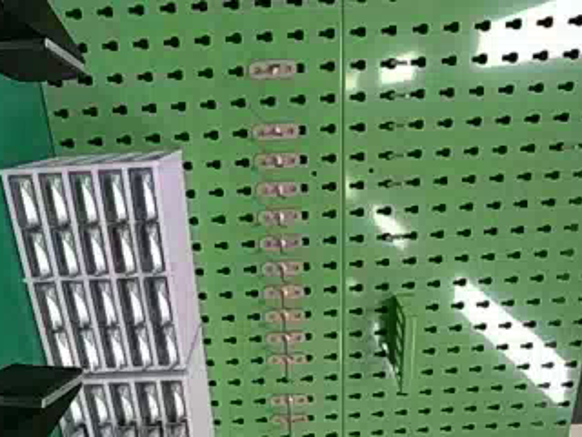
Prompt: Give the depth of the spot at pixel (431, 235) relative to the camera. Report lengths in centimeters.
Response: About 74.6 centimeters

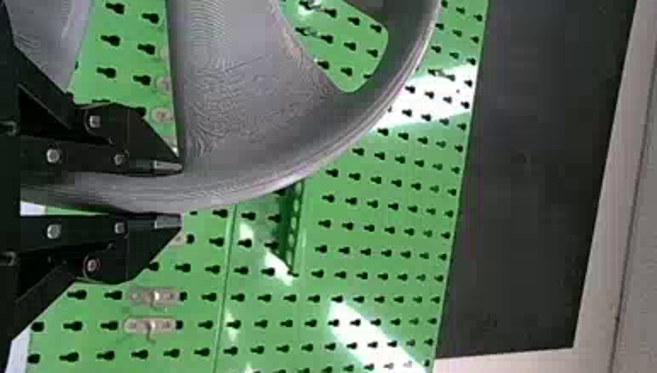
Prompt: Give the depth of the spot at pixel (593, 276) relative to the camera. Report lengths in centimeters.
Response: About 118.3 centimeters

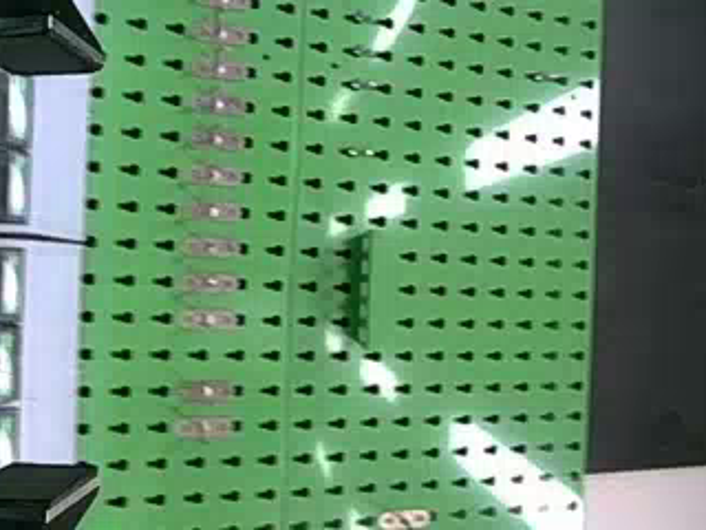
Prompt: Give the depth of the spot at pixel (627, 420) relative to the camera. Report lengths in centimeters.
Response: About 88.6 centimeters

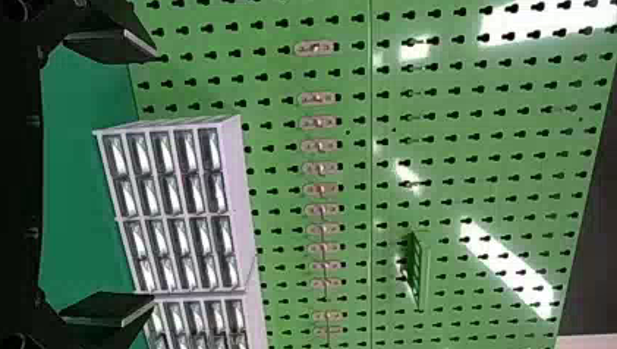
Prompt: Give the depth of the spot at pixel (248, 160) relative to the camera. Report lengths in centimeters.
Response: About 69.8 centimeters

